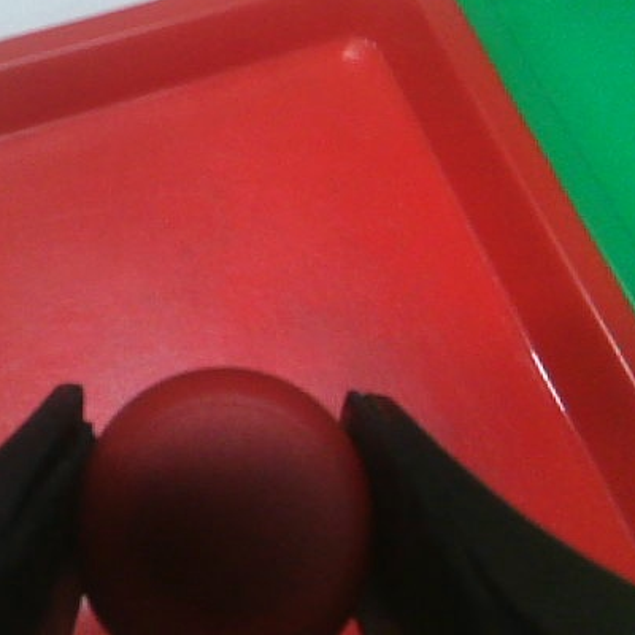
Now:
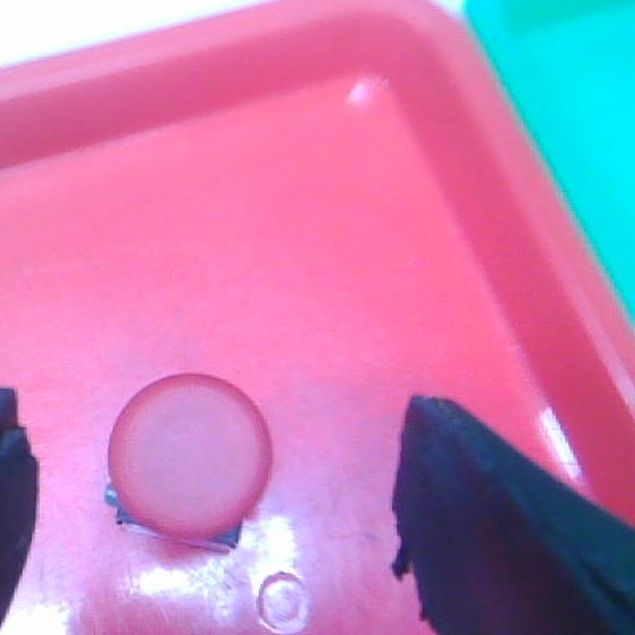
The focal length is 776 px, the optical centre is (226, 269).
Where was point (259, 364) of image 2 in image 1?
[262, 298]
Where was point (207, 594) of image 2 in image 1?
hidden
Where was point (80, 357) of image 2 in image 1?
[99, 295]
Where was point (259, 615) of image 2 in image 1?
hidden
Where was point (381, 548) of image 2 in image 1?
hidden
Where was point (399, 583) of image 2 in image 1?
hidden
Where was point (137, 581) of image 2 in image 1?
hidden
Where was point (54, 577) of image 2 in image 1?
hidden
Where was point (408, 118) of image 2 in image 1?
[395, 73]
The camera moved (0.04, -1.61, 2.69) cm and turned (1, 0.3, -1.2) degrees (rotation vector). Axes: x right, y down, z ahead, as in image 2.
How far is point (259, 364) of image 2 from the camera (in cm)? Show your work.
Same point in image 1: (262, 298)
Lens distortion: small
With the camera's turn undone = (262, 298) rotated by (-1, -0.3, 1.2) degrees = (257, 312)
Disparity in y = 312 − 364 = -52 px
Pixels from centre = 312 − 269 = 43 px
Depth = (focal length × move down − pixels from centre × move ahead) ÷ disparity = (776 × (-1.61) − 43 × 2.69) ÷ (-52) = (-1249.36 − 115.67) ÷ (-52) = -1365.03 ÷ (-52) = 26.3 cm
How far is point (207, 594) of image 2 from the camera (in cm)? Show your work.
Same point in image 1: hidden, so can't triangulate
Depth ≈ 23.6 cm
